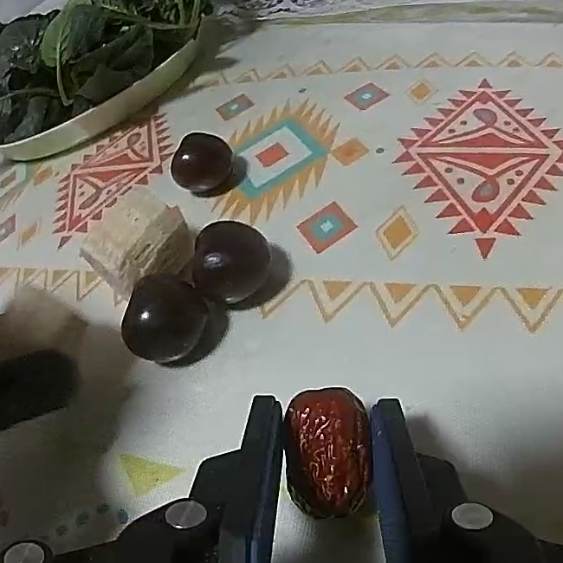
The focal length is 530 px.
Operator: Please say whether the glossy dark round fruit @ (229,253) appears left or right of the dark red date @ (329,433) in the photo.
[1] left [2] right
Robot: [1] left
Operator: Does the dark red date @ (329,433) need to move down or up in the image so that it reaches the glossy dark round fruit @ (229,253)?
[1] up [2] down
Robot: [1] up
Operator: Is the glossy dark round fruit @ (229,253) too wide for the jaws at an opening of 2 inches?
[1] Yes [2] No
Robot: [2] No
